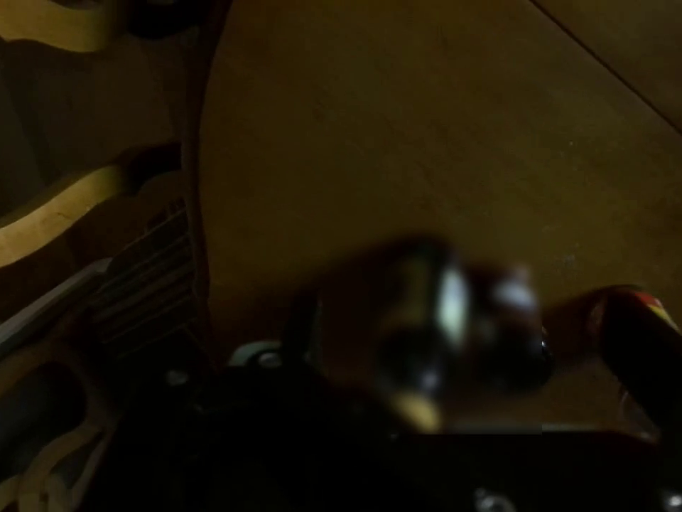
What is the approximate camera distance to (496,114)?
0.391 m

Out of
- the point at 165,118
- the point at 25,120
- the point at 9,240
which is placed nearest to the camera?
the point at 9,240

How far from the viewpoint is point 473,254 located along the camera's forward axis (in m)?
0.441

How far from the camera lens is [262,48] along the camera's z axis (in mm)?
406

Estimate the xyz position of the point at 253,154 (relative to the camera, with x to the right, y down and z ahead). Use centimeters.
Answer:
(-7.3, -8.6, 44.4)

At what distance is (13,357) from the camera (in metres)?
0.887

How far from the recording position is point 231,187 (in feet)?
1.512

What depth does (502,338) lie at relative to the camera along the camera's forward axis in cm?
34.2

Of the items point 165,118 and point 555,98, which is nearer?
point 555,98

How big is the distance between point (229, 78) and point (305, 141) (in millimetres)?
78

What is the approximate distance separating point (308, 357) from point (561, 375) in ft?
1.345

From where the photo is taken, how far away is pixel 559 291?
44.0 cm

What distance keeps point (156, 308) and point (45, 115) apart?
0.734 m

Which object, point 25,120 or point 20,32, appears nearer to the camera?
point 20,32

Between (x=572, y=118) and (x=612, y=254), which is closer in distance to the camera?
(x=572, y=118)

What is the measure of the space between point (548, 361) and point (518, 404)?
17.5cm

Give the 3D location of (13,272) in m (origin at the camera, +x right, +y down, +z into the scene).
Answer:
(-0.976, 0.048, 1.592)

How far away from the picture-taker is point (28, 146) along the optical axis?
140.5cm

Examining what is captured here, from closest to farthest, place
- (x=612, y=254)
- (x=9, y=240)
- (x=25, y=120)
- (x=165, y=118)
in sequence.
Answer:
(x=612, y=254) → (x=9, y=240) → (x=165, y=118) → (x=25, y=120)

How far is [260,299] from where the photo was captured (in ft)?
1.656

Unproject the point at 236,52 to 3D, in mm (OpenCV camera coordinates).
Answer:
(-82, -159, 411)

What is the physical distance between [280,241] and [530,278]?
0.222m

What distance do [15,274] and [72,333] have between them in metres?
0.790
